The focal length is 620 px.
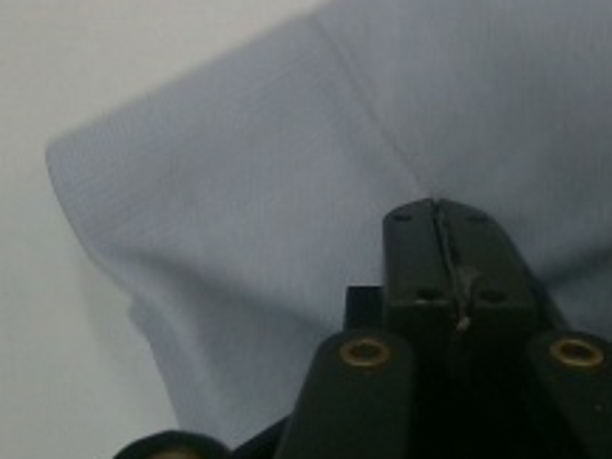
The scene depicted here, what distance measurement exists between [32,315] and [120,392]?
0.028 m

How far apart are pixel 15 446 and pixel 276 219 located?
6.9 centimetres

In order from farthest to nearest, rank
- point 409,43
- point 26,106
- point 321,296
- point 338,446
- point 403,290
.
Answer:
point 26,106 → point 409,43 → point 321,296 → point 403,290 → point 338,446

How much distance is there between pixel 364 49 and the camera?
13.9cm

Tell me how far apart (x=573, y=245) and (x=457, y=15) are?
0.059 metres

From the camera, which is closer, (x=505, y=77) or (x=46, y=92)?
(x=505, y=77)

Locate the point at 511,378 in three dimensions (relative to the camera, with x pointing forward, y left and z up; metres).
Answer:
(0.077, -0.026, -0.019)

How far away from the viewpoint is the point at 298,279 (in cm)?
11.8

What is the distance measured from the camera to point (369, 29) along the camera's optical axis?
5.54 inches

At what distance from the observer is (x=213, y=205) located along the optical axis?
126mm

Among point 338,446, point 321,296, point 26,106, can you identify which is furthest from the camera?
point 26,106

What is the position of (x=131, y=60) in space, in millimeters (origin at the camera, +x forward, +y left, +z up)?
(160, 43, 43)

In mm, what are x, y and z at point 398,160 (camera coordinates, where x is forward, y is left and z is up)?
(128, -20, 15)

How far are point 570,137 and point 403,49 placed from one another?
42 millimetres

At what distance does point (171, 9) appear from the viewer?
164 mm

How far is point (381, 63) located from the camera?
0.136 meters

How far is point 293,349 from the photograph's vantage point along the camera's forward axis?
0.112 meters

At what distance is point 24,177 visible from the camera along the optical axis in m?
0.154

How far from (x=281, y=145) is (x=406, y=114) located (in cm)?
2.7

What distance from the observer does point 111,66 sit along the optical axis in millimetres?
160

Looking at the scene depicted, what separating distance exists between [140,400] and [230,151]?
54 mm

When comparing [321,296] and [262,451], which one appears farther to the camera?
[321,296]

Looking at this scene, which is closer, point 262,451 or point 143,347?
point 262,451
